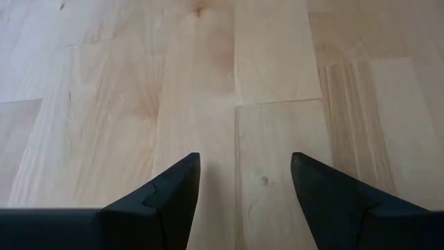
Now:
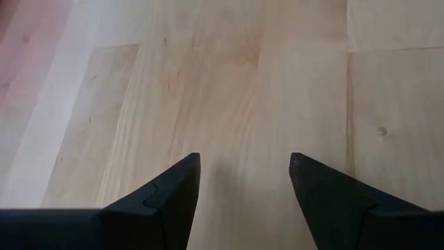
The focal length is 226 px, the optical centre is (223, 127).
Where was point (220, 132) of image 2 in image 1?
[120, 192]
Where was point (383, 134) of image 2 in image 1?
[265, 183]
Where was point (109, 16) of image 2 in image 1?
[12, 68]
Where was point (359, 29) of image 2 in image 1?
[244, 84]
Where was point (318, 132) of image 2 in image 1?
[210, 185]
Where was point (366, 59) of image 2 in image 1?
[250, 112]
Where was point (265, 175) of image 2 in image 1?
hidden
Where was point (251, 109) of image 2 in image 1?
[150, 165]
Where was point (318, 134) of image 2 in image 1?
[210, 187]
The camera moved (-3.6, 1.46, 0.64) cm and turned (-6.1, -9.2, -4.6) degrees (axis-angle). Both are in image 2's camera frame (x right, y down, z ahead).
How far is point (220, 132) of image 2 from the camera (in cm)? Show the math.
Same point in image 1: (120, 192)
Lens distortion: small
With the camera's turn undone = (120, 192) rotated by (6.1, 9.2, 4.6) degrees = (159, 157)
Disparity in x = 159 − 220 = -61 px
Pixels from centre = 159 − 223 = -64 px
Depth = (focal length × move right − pixels from centre × move ahead) ÷ disparity = (226 × (-3.6) − (-64) × 0.64) ÷ (-61) = (-813.6 − (-40.96)) ÷ (-61) = -772.64 ÷ (-61) = 12.7 cm
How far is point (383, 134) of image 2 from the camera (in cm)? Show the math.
Same point in image 1: (265, 183)
Lens distortion: small
With the camera's turn undone = (265, 183) rotated by (6.1, 9.2, 4.6) degrees = (299, 165)
Disparity in x = 299 − 383 = -84 px
Pixels from centre = 299 − 223 = 76 px
Depth = (focal length × move right − pixels from centre × move ahead) ÷ disparity = (226 × (-3.6) − 76 × 0.64) ÷ (-84) = (-813.6 − 48.64) ÷ (-84) = -862.24 ÷ (-84) = 10.3 cm
